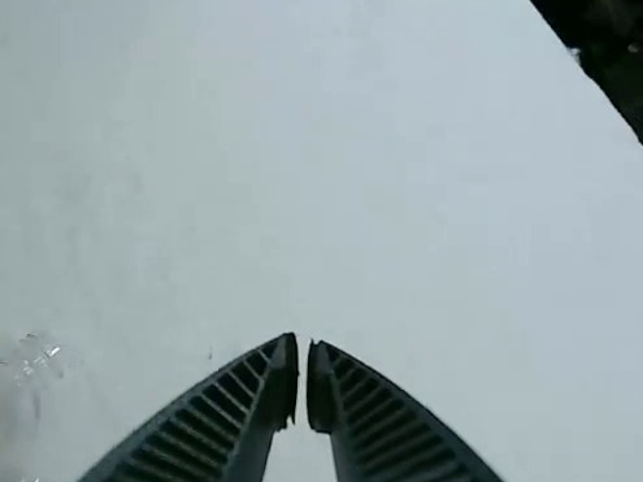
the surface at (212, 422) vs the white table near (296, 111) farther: the white table near (296, 111)
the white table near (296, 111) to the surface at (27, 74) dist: 14 centimeters
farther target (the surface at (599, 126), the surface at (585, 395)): the surface at (599, 126)
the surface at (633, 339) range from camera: 32 centimeters
